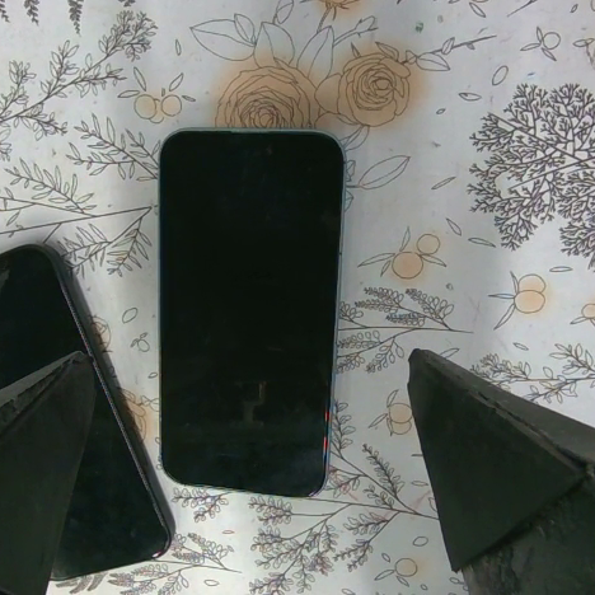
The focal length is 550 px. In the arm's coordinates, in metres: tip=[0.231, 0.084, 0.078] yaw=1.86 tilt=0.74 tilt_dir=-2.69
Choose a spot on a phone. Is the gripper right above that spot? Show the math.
Phone: pixel (249, 182)
Going straight down, the gripper lands at: (277, 318)
Gap right in the image: about -0.010 m
Gap up in the image: about 0.052 m
Image right, in the arm's axes = (cos(yaw), sin(yaw)) = (cos(1.86), sin(1.86)) = (-0.285, 0.958)
Image up, in the arm's axes = (-sin(yaw), cos(yaw)) = (-0.958, -0.285)
Move = gap right * image right + gap up * image up = -0.010 * (-0.285, 0.958) + 0.052 * (-0.958, -0.285) = (-0.047, -0.024) m
Target = tip + move = (0.231, 0.084) + (-0.047, -0.024) = (0.184, 0.060) m
Distance to move = sqrt((-0.047)^2 + (-0.024)^2) = 0.053 m
Lined up (within 0.02 m)? 0.053 >= 0.02, so no
